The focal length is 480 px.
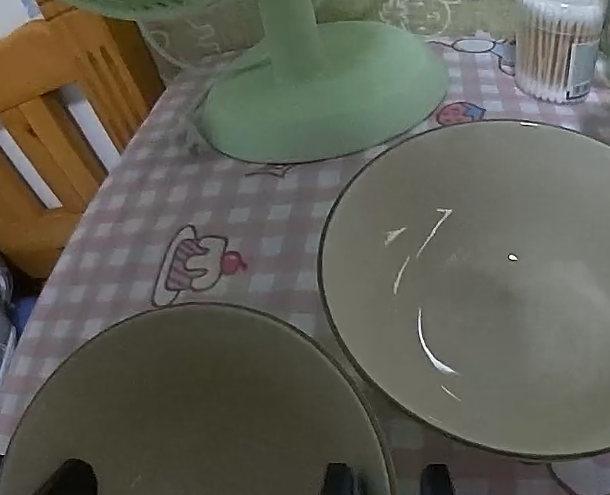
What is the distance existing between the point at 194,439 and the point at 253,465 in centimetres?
2.3

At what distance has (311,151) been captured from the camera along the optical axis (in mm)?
289

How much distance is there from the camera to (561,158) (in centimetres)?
16.0

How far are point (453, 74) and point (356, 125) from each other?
0.329 feet

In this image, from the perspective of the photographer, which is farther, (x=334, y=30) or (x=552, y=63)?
(x=334, y=30)

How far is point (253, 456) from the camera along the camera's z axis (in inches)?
5.56

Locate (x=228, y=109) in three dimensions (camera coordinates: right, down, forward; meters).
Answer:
(-0.054, -0.096, 0.323)

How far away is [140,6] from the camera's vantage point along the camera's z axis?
0.711 feet

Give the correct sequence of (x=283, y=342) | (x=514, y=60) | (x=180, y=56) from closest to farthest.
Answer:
(x=283, y=342), (x=514, y=60), (x=180, y=56)

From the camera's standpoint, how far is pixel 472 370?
163mm

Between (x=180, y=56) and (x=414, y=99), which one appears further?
(x=180, y=56)

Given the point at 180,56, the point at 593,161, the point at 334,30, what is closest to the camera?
the point at 593,161

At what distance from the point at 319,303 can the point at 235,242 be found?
6.5 cm

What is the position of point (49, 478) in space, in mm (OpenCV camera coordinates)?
(-86, 67, 127)

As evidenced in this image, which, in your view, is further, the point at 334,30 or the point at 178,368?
the point at 334,30

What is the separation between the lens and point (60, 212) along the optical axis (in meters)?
0.669

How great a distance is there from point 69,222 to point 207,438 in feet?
2.058

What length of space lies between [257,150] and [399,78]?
3.96 inches

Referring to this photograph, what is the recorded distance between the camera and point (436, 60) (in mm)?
318

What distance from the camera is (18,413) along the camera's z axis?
225mm

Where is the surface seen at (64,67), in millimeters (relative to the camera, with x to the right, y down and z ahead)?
(-251, -197, 436)

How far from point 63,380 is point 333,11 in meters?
0.360

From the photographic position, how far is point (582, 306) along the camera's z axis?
6.38 inches
